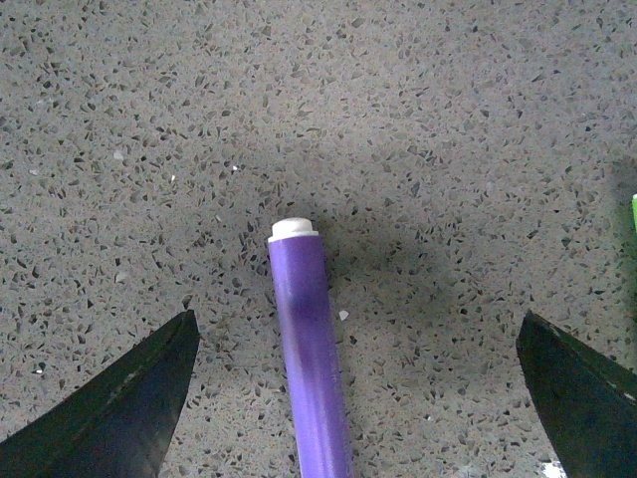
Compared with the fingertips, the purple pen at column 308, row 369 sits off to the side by 1.2 centimetres to the left.
